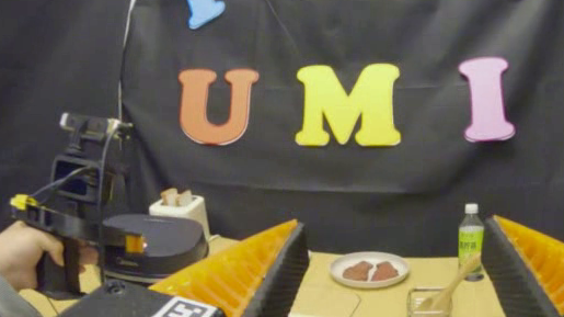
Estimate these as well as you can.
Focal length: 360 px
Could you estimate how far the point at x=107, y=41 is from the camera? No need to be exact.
Around 48 inches.

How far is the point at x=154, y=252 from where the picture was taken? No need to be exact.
Around 21 inches.

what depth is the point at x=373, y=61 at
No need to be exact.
Around 44 inches.

